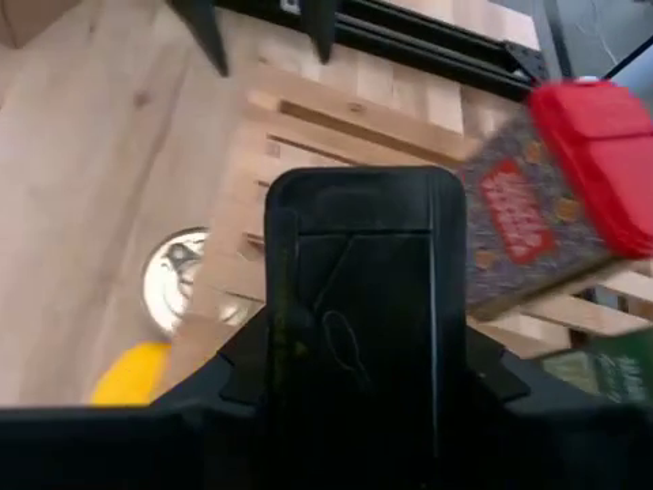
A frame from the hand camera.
dist the spot at pixel (234,68) to the dark grey tin seen at (177,282)?
25.1 cm

The dark grey tin seen at (177,282): more than 20 cm from the lens or not? Answer yes or no.
Yes

what is distance between the spot at pixel (457,120) and the spot at pixel (588,23)
263.6 cm

Does the spot at pixel (136,315) lie beyond 70 cm of the camera? Answer yes or no.
No

Is the spot at pixel (457,120) located more distant from the camera compared to the spot at pixel (120,155)? Answer yes or no.
Yes

Can you tell how far the spot at pixel (106,193) is from the camera?
33.7 cm

From this vantage point, how far off is the spot at pixel (423,48)?
52.9 cm

